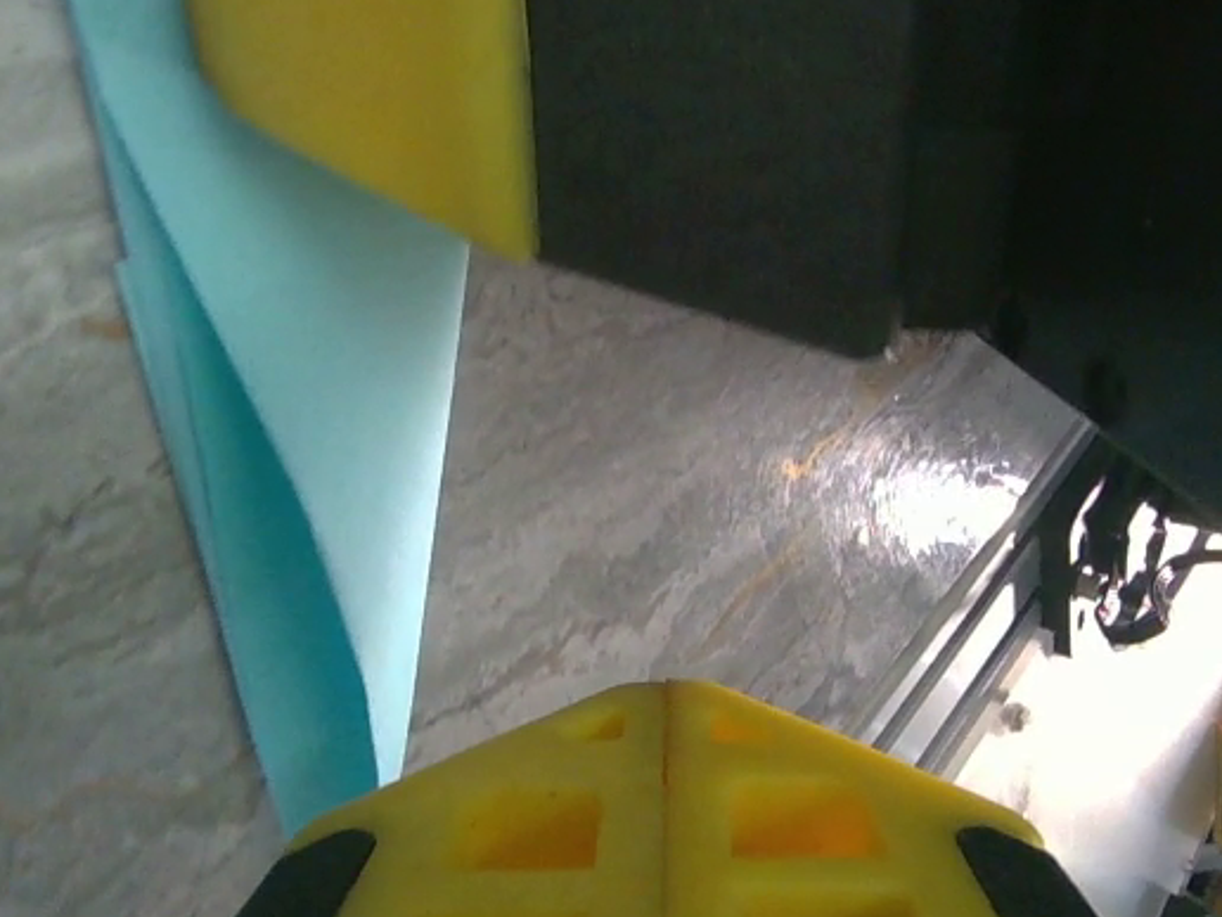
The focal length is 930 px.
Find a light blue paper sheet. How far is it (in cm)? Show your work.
Position in the image: (294, 306)
Endpoints: (135, 329), (465, 256)
Size in the image = √((465 - 135)² + (329 - 256)²) = 338 px
Physical size ≈ 4.0 cm
Depth = focal length × physical size / size in the image = 930 × 4.0 / 338 = 11.0 cm
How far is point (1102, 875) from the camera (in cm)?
48.4
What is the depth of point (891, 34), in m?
0.070
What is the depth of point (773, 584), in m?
0.192
